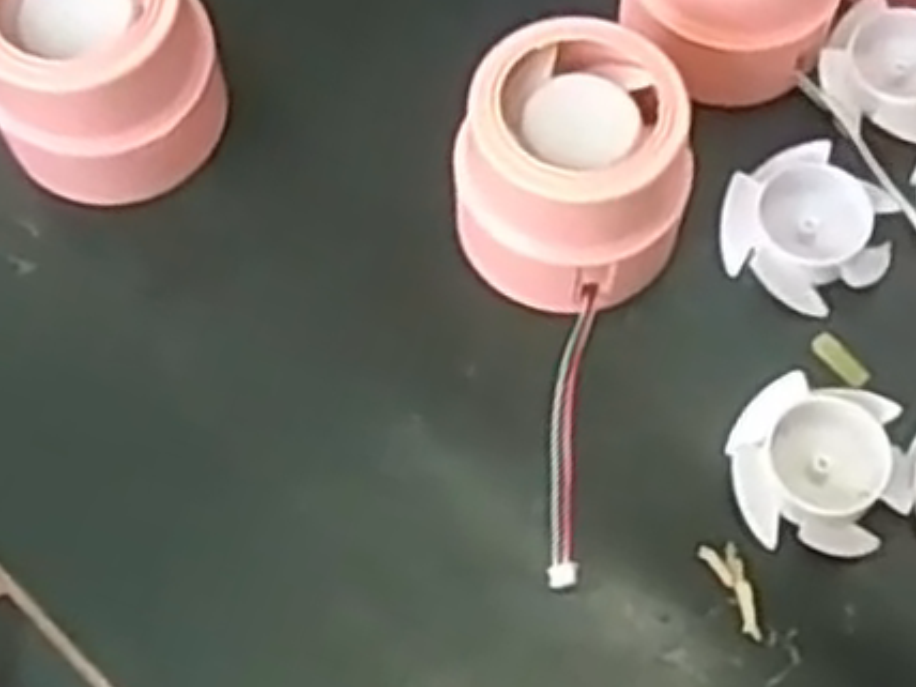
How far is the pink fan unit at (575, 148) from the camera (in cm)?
34.3
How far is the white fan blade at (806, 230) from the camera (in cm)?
36.0
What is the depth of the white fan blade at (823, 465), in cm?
33.6
